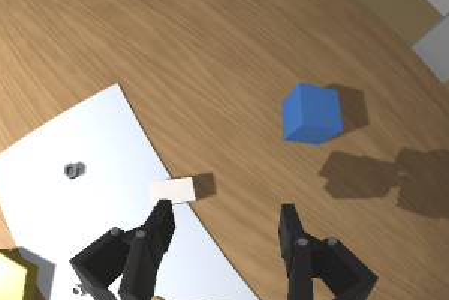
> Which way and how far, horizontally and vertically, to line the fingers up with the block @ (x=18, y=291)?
left: 0.227 metres; down: 0.106 metres
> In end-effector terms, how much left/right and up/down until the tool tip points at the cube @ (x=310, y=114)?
right: 0.086 metres; up: 0.019 metres
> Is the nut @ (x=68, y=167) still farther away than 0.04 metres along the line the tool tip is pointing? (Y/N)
Y
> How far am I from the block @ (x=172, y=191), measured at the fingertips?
0.122 metres
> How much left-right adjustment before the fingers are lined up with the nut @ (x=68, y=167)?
left: 0.190 metres
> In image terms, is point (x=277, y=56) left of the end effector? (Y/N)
N
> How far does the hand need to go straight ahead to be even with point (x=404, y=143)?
0.250 metres
